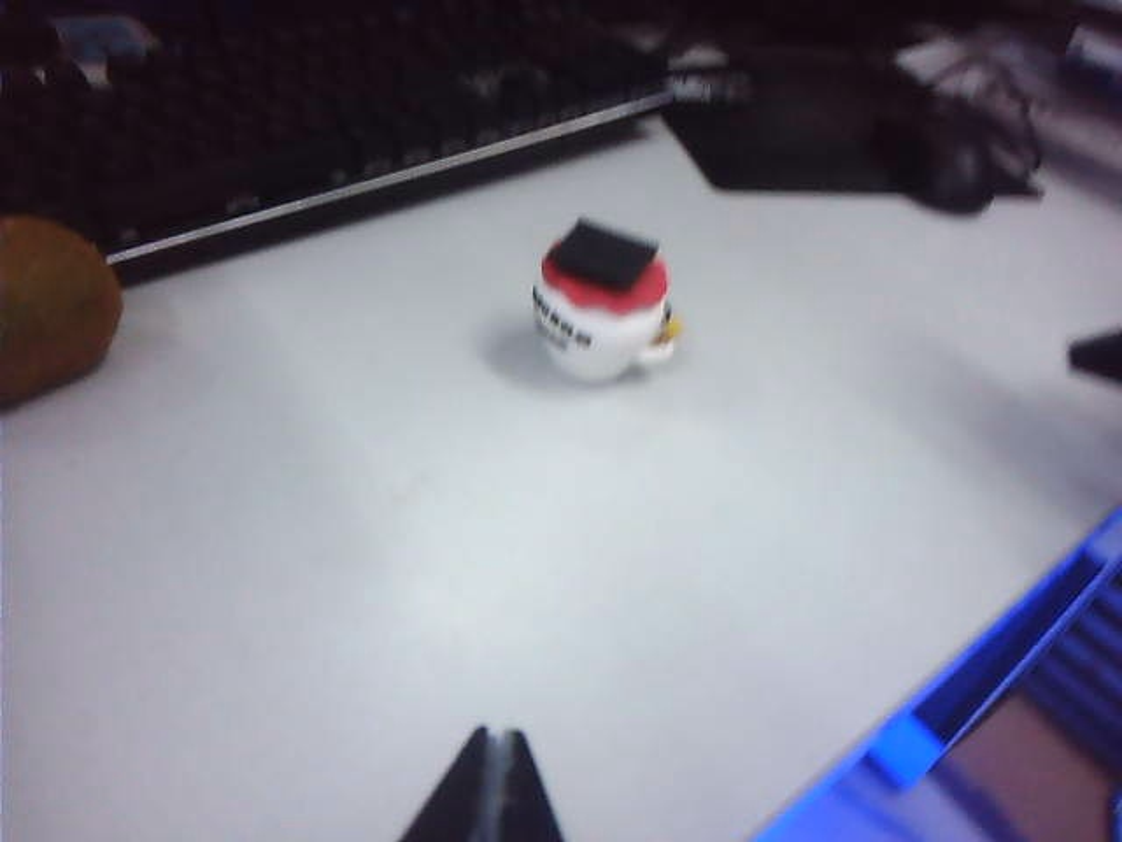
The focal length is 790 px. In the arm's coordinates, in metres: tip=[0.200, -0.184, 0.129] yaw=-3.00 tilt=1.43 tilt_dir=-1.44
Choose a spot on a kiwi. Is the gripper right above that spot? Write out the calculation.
Kiwi: pixel (53, 309)
Where the gripper would land: below the image
Error right in the image ≈ -0.166 m
Error up in the image ≈ 0.183 m
Image right, in the arm's axes = (cos(yaw), sin(yaw)) = (cos(-3.00), sin(-3.00)) = (-0.990, -0.141)
Image up, in the arm's axes = (-sin(yaw), cos(yaw)) = (0.141, -0.990)
Move = error right × image right + error up × image up = -0.166 × (-0.990, -0.141) + 0.183 × (0.141, -0.990) = (0.190, -0.158) m
New position = tip + move = (0.200, -0.184) + (0.190, -0.158) = (0.390, -0.342) m
Length of the move = √(0.190² + (-0.158)²) = 0.247 m
Lined up (within 0.02 m)? 0.247 ≥ 0.02, so no
